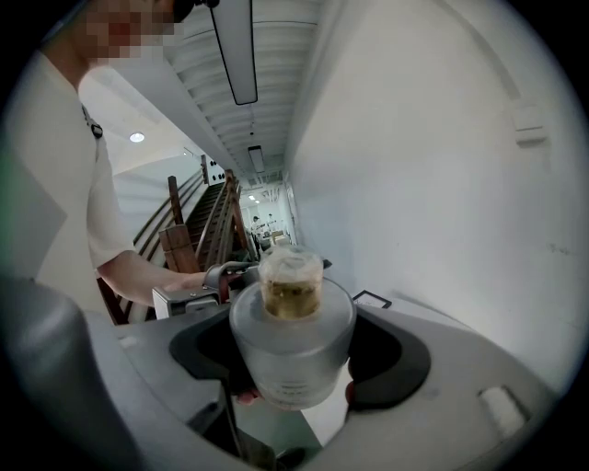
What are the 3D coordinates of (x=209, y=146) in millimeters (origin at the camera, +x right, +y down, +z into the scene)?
(-1234, -1265, 1623)

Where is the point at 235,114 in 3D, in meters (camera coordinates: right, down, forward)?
(-0.781, -1.564, 1.396)

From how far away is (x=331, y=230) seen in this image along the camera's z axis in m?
1.38

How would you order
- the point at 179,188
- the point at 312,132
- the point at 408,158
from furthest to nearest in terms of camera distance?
the point at 179,188
the point at 312,132
the point at 408,158

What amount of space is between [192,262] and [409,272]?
1308 mm

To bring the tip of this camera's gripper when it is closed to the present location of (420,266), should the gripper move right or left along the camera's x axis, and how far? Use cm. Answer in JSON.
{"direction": "right", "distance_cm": 51.9}

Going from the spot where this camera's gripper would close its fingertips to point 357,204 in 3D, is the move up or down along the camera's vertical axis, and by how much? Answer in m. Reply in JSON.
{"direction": "up", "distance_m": 0.243}

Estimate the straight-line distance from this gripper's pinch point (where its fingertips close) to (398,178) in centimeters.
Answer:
63.8

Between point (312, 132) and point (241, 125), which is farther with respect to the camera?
point (241, 125)

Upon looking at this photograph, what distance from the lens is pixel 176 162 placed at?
295.7 cm

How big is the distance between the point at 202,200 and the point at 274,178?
2488 mm

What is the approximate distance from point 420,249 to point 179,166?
16.655 feet

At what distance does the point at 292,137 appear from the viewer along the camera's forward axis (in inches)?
78.59

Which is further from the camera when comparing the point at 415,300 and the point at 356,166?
the point at 356,166

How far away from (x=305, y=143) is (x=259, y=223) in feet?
12.92

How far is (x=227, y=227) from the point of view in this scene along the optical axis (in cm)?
224.4

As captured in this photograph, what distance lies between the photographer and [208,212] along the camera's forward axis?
3290mm

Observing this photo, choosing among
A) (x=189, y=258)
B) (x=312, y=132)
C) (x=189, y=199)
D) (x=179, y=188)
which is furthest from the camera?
(x=189, y=199)

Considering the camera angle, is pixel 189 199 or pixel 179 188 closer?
pixel 179 188

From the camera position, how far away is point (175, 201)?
261.7cm

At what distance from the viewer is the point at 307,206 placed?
2115 millimetres

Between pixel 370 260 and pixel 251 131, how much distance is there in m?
2.45

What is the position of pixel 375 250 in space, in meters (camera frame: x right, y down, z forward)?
(0.469, 0.095, 0.752)

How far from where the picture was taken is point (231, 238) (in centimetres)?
246.7

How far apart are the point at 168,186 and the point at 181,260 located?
3104mm

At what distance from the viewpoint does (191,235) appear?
2550 mm

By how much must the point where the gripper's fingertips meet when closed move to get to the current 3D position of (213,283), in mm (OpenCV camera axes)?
(-109, 17, 68)
